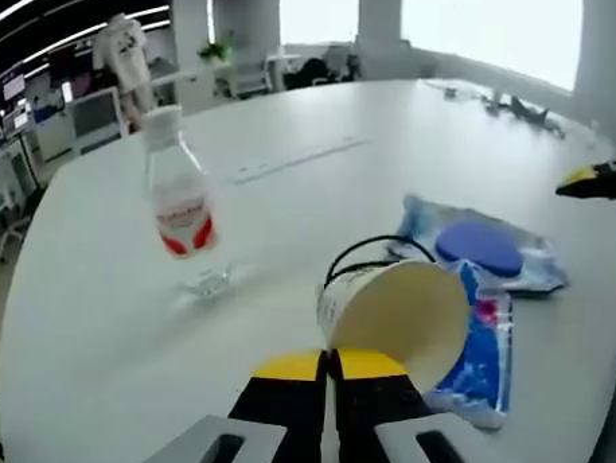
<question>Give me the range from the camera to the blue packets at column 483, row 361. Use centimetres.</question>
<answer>18 cm</answer>
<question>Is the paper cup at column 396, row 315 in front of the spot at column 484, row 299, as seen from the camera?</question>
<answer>yep</answer>
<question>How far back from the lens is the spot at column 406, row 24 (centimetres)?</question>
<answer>213 cm</answer>
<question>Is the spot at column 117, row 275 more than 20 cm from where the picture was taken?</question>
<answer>yep</answer>
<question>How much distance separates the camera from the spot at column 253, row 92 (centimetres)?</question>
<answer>294 cm</answer>
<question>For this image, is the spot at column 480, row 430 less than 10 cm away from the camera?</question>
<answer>nope</answer>
